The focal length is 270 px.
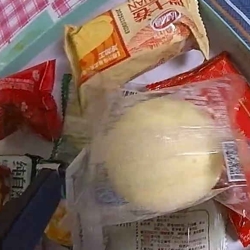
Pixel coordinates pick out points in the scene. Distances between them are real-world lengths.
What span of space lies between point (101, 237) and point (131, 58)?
0.327 feet

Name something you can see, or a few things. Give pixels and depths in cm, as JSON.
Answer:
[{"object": "wrapped bun", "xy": [157, 158], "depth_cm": 11.4}]

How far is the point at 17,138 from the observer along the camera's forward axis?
22.5cm

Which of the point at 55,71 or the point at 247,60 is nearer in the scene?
the point at 247,60

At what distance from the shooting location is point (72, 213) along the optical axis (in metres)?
0.131

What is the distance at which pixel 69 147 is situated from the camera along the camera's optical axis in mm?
180

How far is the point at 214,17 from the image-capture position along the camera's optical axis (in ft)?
0.513

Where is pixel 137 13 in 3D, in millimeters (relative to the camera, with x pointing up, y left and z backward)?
(69, -6, -154)

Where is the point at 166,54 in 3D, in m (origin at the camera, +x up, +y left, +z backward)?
(0.043, -0.025, -0.156)

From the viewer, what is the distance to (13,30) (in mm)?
269

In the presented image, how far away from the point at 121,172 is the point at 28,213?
0.049m

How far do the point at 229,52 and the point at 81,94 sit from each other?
100 mm

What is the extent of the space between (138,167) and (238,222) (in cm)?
7.6

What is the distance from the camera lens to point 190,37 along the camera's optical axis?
0.147 m

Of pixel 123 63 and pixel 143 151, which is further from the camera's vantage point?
pixel 123 63

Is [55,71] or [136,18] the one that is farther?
[55,71]

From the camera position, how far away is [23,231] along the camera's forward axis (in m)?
0.079

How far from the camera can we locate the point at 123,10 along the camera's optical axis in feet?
0.514
